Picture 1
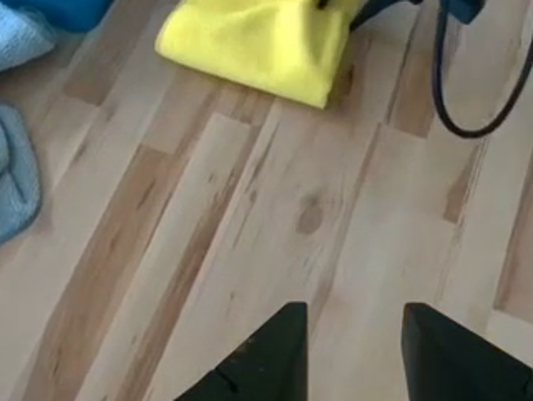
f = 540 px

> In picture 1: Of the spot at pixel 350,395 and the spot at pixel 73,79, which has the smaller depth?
The spot at pixel 350,395.
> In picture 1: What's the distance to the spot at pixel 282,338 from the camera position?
8.5 cm.
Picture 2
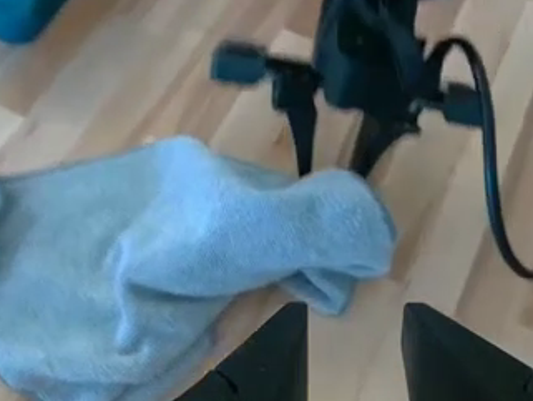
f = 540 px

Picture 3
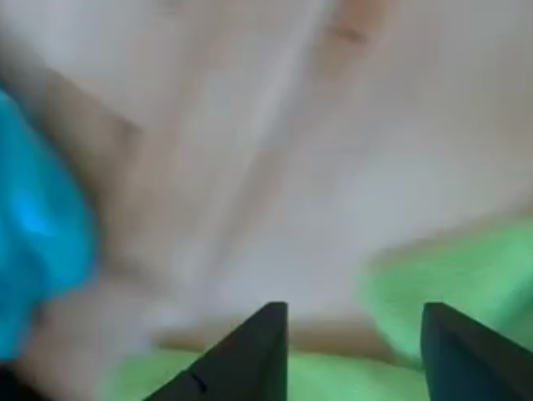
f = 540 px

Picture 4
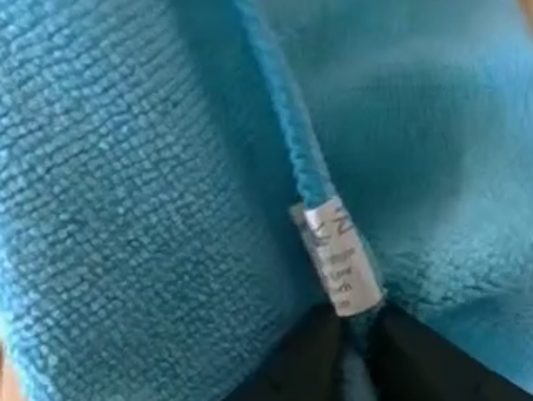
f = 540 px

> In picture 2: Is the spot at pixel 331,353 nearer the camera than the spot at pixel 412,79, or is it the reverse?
The spot at pixel 412,79.
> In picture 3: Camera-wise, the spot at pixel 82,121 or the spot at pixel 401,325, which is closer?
The spot at pixel 401,325.
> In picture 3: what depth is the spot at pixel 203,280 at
22.2 cm.
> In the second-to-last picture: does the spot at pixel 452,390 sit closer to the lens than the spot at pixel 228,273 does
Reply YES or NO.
YES.
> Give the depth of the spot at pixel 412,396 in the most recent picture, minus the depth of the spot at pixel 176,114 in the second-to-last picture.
-12.2 cm.
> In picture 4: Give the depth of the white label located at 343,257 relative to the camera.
9.6 cm.
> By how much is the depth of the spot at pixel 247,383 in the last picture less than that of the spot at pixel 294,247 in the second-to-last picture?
12.8 cm.
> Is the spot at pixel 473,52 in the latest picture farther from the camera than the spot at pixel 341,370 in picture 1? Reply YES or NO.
NO.
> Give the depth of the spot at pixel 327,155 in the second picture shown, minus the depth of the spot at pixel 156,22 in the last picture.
31.6 cm.
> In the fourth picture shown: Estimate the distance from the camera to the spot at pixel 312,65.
12.1 cm.
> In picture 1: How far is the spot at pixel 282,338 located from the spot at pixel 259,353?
0.6 cm.
